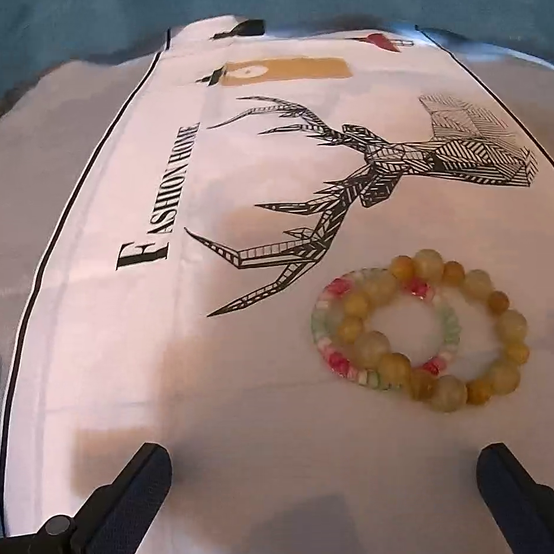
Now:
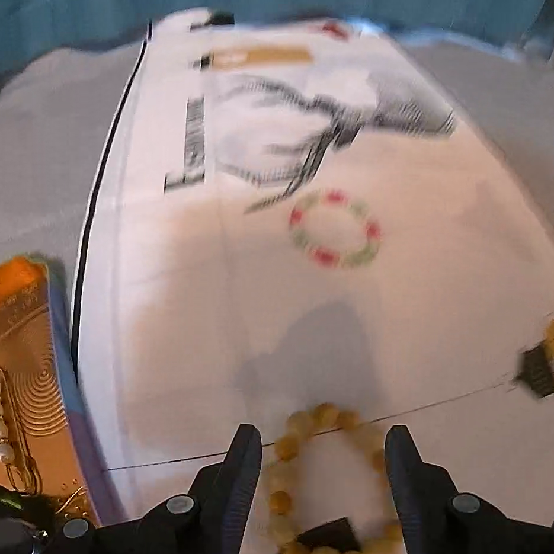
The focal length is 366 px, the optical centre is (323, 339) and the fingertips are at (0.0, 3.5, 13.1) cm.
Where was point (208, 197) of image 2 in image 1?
[165, 285]
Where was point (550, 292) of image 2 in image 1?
out of view
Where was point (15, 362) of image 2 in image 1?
out of view
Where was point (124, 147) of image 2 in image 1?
[91, 194]
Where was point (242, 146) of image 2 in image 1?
[228, 201]
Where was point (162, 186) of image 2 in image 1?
[115, 261]
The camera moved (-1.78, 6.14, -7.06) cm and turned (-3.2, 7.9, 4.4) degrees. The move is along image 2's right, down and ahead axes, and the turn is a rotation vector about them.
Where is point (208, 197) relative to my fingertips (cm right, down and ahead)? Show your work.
Match in image 1: (165, 285)
Lens distortion: large, but it mostly cancels out here
With the camera's turn undone = (165, 285) rotated by (3.2, -7.9, -4.4) degrees = (94, 274)
Shift in x = 94 − 208 = -114 px
Pixels from centre = 94 − 323 = -229 px
Depth = (focal length × move right − pixels from centre × move ahead) ÷ shift = (366 × (-1.78) − (-229) × (-7.06)) ÷ (-114) = (-651.48 − 1616.74) ÷ (-114) = -2268.22 ÷ (-114) = 19.9 cm
Right of the camera ≈ -6.8 cm
Down from the camera ≈ -8.5 cm
From the fingertips = (right, down, depth) − fingertips = (-6.8, -8.5, 19.9) − (0.0, 3.5, 13.1) = (-6.8, -12.0, 6.8) cm
Between the fingers? no
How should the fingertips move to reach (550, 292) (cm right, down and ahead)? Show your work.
Match in image 1: out of view, so can't triangulate
Depth ≈ 19.8 cm
Right of the camera ≈ 14.3 cm
Down from the camera ≈ -2.9 cm
From the fingertips = (right, down, depth) − fingertips = (14.3, -2.9, 19.8) − (0.0, 3.5, 13.1) = (14.3, -6.4, 6.7) cm
Between the fingers? no
